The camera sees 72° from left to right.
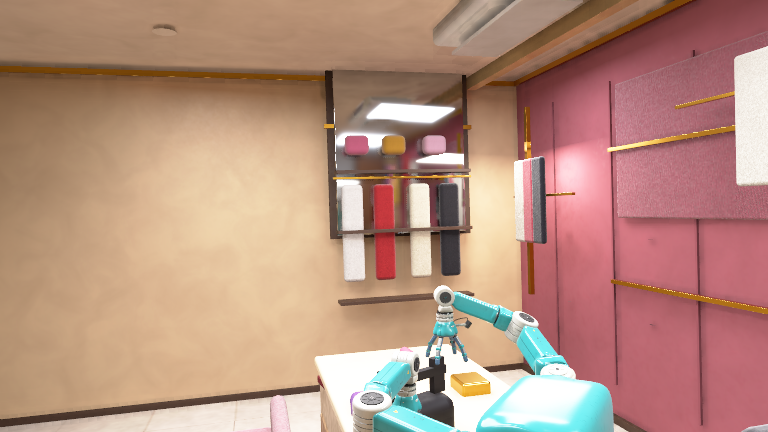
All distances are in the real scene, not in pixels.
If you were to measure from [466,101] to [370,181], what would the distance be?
50.11 inches

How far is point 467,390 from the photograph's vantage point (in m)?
2.540

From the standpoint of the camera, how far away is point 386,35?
397.8 cm

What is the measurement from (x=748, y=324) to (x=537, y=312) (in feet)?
7.693

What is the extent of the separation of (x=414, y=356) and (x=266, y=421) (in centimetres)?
330.3

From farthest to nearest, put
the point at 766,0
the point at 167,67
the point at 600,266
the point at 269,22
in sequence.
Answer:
the point at 167,67 → the point at 600,266 → the point at 269,22 → the point at 766,0

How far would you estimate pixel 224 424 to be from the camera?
432.5 centimetres

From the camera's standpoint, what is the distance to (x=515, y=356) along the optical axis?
5544 millimetres

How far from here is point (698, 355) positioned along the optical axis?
332.5 centimetres

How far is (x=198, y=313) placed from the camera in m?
4.791

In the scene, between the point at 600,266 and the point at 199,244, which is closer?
the point at 600,266

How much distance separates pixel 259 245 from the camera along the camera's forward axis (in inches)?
193.48

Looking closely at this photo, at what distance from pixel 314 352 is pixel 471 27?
10.574ft

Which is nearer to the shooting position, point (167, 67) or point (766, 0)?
point (766, 0)

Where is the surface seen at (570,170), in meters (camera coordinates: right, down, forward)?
(1.630, -0.398, 4.631)

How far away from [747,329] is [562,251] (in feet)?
6.131

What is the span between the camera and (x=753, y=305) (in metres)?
2.910

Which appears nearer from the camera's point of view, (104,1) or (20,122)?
(104,1)

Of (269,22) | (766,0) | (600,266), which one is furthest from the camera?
(600,266)

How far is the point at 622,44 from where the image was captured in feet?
12.908

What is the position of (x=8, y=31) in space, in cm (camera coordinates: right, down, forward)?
(-258.7, -127.1, 365.2)

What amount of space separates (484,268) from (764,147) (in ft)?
10.401

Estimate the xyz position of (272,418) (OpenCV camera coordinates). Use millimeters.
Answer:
(-575, 1045, 2734)
